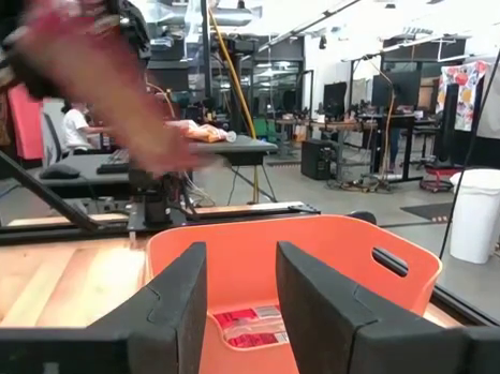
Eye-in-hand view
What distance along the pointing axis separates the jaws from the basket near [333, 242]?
~301 mm
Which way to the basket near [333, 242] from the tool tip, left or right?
right
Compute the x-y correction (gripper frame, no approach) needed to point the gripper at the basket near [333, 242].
right 144 mm; down 160 mm
